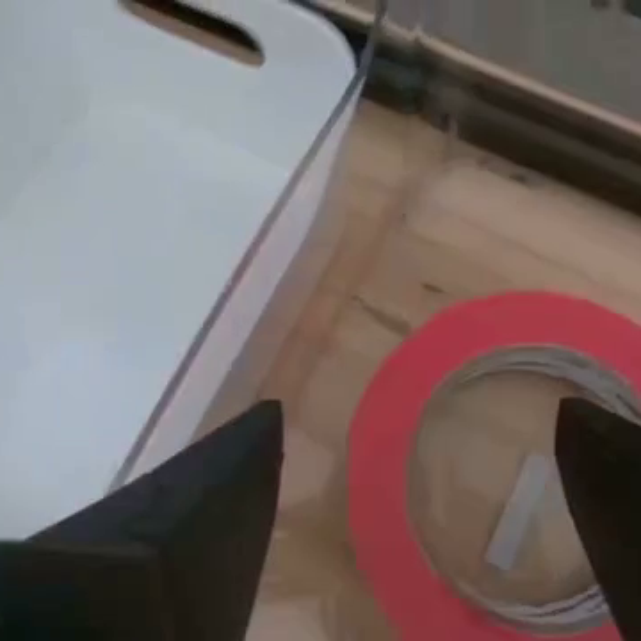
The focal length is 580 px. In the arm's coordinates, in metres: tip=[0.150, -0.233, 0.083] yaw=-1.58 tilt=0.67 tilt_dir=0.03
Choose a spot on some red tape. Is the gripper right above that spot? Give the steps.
Red tape: at (535, 465)
Where the gripper would land: (412, 453)
Offset right in the image ≈ 0.042 m
Offset up in the image ≈ -0.002 m
Image right, in the arm's axes = (cos(yaw), sin(yaw)) = (cos(-1.58), sin(-1.58)) = (-0.009, -1.000)
Image up, in the arm's axes = (-sin(yaw), cos(yaw)) = (1.000, -0.009)
Move = offset right × image right + offset up × image up = 0.042 × (-0.009, -1.000) + (-0.002) × (1.000, -0.009) = (-0.002, -0.042) m
New position = tip + move = (0.150, -0.233) + (-0.002, -0.042) = (0.148, -0.275) m
Distance to move = √((-0.002)² + (-0.042)²) = 0.042 m
Lined up (within 0.02 m)? 0.042 ≥ 0.02, so no
